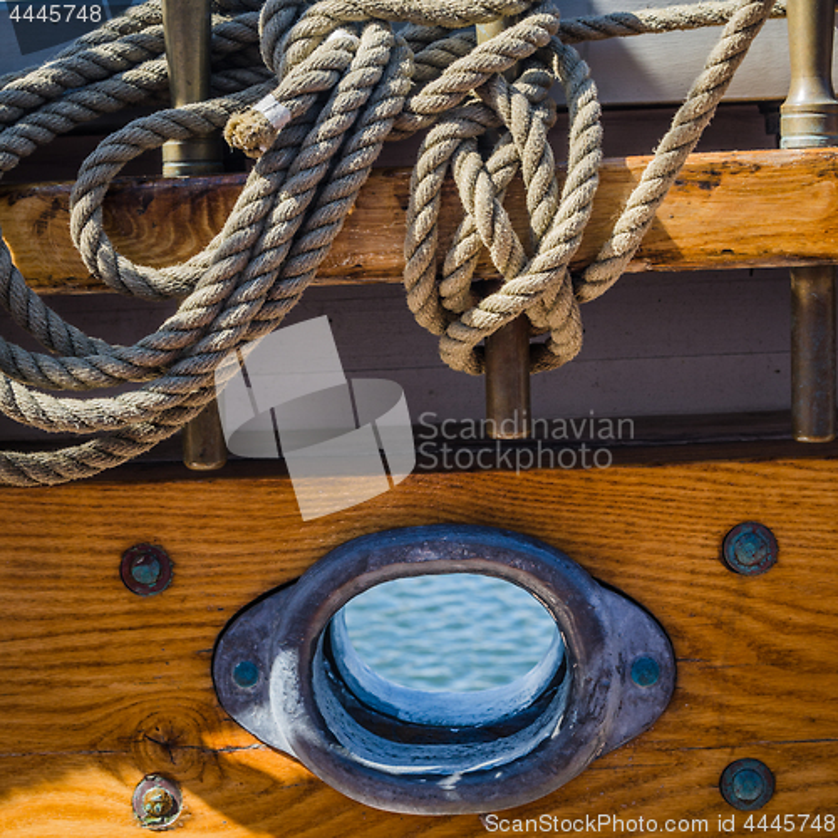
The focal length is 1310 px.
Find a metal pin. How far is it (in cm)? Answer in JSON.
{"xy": [506, 354], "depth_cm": 115.0}
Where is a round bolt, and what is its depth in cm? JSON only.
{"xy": [750, 548], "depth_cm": 123.0}
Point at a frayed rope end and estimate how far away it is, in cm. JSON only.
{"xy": [257, 126], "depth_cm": 102.3}
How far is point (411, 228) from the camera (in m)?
1.080
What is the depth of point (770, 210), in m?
1.106
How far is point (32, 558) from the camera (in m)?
1.236
